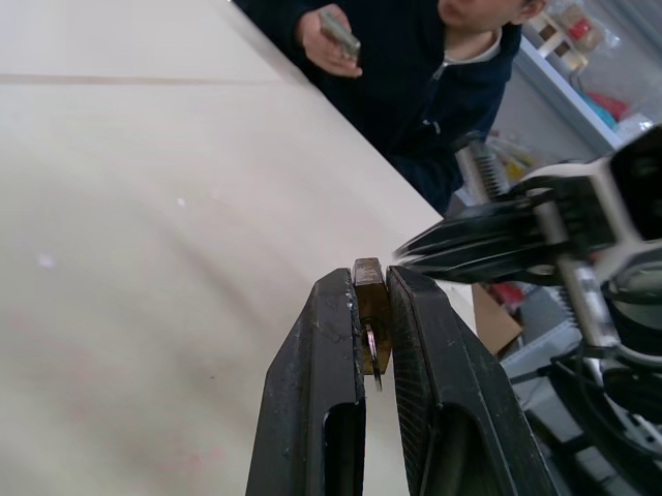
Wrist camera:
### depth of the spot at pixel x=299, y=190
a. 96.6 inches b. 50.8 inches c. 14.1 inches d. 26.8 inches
c.

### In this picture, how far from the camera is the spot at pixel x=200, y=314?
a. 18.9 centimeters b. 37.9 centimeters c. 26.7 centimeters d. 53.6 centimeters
a.

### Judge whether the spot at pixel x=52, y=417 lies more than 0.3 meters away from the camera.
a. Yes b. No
b.

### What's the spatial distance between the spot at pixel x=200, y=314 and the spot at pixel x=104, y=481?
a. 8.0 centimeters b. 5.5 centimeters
a.

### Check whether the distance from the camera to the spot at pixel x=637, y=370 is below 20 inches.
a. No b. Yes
b.

